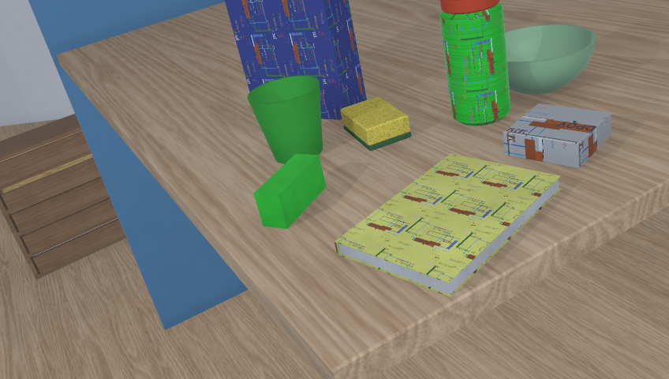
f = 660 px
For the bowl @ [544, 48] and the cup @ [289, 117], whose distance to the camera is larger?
The bowl
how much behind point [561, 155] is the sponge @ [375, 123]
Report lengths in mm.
117 millimetres
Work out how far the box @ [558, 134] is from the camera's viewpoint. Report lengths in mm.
666 millimetres
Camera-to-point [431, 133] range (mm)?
794 millimetres
